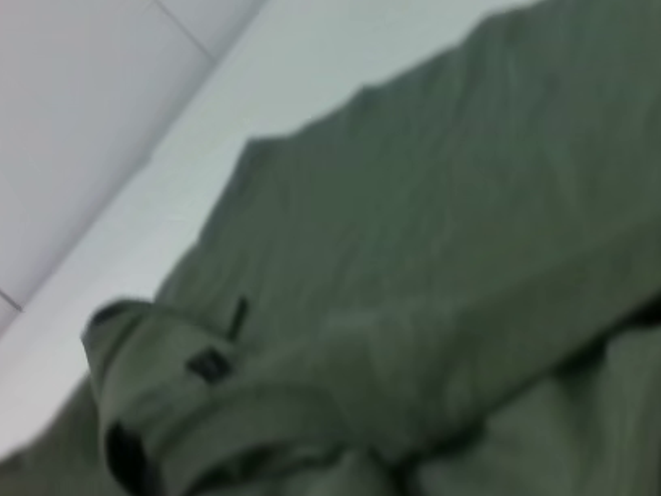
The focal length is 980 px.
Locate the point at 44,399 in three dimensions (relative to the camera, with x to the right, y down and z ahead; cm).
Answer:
(-20.5, 10.8, 72.6)

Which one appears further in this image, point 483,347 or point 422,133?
point 422,133

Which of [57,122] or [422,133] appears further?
[57,122]

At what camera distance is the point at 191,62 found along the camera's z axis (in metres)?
1.21

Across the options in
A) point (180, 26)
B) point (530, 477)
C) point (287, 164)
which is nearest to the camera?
point (530, 477)

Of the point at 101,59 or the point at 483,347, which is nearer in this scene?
the point at 483,347

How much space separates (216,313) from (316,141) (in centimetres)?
15.4

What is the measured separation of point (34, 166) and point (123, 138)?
0.11 meters

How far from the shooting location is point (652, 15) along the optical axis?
0.44 m

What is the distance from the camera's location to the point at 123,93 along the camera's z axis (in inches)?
45.10

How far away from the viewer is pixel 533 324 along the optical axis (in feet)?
1.11

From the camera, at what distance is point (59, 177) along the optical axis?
107.7 centimetres

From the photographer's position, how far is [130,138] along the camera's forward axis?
1140mm

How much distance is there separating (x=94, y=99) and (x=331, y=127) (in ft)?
1.79

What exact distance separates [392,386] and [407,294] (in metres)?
0.07

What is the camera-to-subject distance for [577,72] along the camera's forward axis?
1.483ft

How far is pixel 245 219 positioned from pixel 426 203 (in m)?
0.20

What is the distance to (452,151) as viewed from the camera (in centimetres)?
48.8

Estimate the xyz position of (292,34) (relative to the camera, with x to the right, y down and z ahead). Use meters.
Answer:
(-0.039, -0.217, 0.994)

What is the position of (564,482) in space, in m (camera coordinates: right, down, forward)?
(0.068, 0.068, 0.287)

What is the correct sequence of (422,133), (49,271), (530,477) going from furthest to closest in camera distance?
(49,271), (422,133), (530,477)

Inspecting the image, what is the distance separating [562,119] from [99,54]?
81.1 cm

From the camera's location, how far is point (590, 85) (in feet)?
1.42
